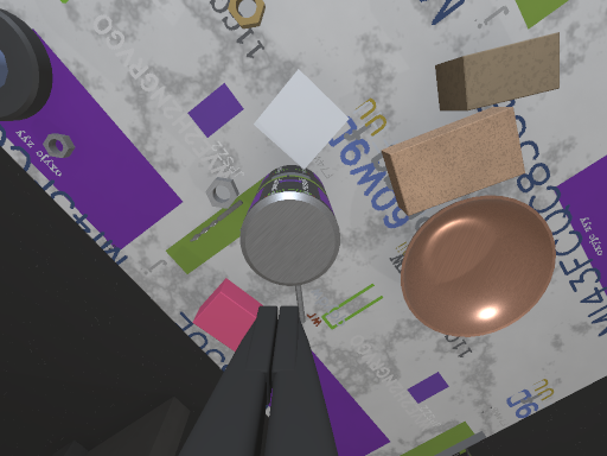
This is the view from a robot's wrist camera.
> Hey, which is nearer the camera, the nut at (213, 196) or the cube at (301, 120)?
The cube, by the look of it.
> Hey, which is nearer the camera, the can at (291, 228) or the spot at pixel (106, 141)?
The can at (291, 228), by the look of it.
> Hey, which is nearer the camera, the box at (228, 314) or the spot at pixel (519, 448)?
The box at (228, 314), by the look of it.
